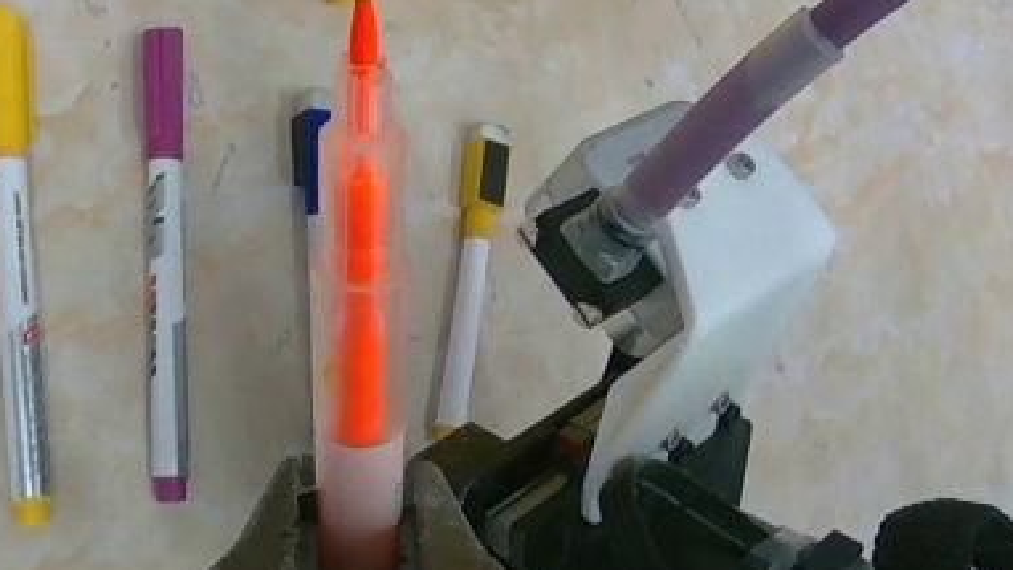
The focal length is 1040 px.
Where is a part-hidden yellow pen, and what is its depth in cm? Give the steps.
Location: (9, 70)
Edges: (3, 5), (32, 527)
Span in the image = √((32 - 3)² + (527 - 5)²) = 523 px
Actual span ≈ 14.2 cm
Depth = focal length × actual span / span in the image = 1040 × 14.2 / 523 = 28.2 cm
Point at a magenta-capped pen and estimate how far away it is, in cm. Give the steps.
Location: (163, 43)
Edges: (161, 30), (169, 502)
Span in the image = √((169 - 161)² + (502 - 30)²) = 472 px
Actual span ≈ 13.7 cm
Depth = focal length × actual span / span in the image = 1040 × 13.7 / 472 = 30.2 cm
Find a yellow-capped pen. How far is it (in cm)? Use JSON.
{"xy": [486, 168], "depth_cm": 35.7}
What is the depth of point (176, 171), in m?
0.302
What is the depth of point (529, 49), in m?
0.387
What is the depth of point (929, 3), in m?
0.524
